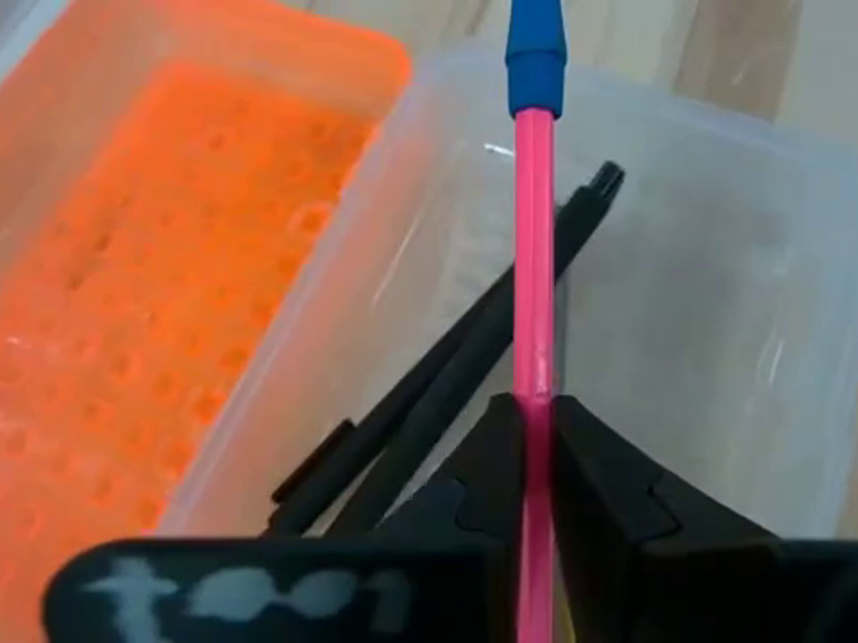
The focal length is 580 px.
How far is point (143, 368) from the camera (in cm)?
18.2
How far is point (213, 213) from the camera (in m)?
0.200
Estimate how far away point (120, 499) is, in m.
0.169
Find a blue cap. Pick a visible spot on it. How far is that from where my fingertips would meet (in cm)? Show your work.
Where the fingertips would meet: pixel (542, 429), depth ~ 11.0 cm
Blue cap: pixel (538, 47), depth ~ 10.2 cm
Ahead = object depth - fingertip depth = 10.2 - 11.0 = -0.8 cm
Right of the fingertips ~ -0.1 cm
Down from the fingertips ~ -6.9 cm
Straight-line distance = sqrt(ahead**2 + right**2 + down**2) = sqrt((-0.8)**2 + (-0.1)**2 + (-6.9)**2) = 6.9 cm
